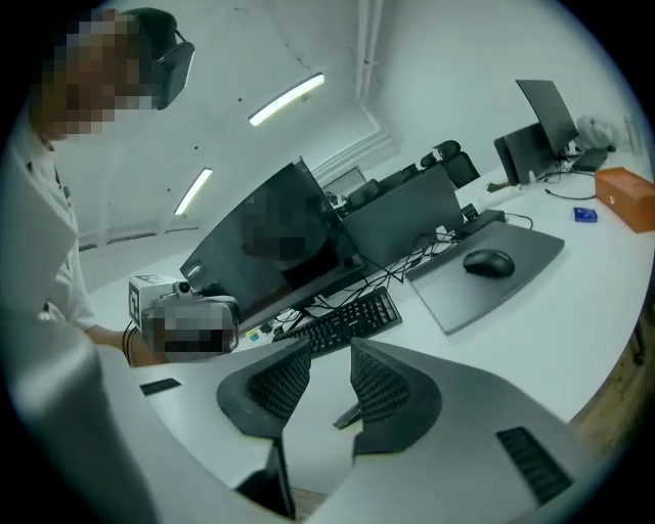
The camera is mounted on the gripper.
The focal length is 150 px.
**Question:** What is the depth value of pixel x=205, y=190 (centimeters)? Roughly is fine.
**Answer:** around 283 cm

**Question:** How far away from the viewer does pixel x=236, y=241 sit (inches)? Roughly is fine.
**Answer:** around 17 in

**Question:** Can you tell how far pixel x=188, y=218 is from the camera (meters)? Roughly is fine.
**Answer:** around 3.24 m

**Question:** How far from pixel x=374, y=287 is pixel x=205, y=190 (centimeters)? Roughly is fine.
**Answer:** around 423 cm

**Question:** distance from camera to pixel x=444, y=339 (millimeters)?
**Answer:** around 225 mm

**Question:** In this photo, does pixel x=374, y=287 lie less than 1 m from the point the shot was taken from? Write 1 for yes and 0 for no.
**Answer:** 1

